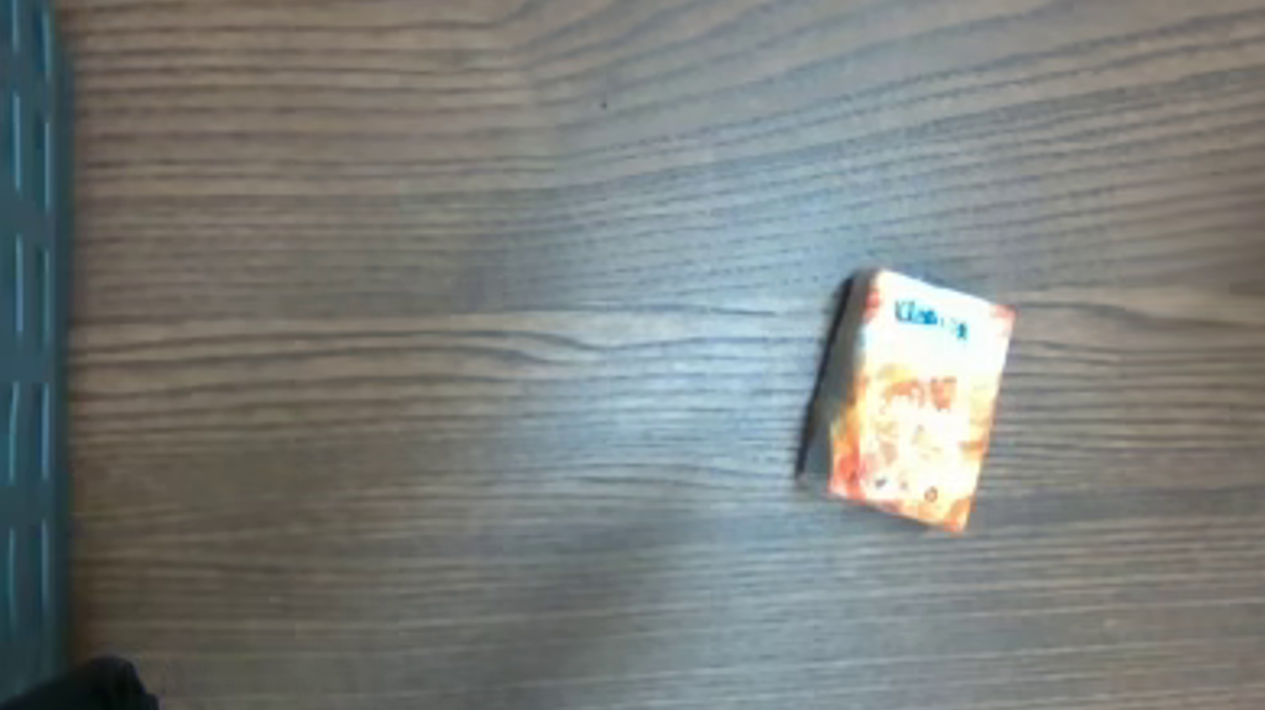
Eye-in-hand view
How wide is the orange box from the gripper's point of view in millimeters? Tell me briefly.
For the orange box, the width is 55 mm.
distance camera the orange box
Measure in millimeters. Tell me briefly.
The scene depth at the orange box is 336 mm.
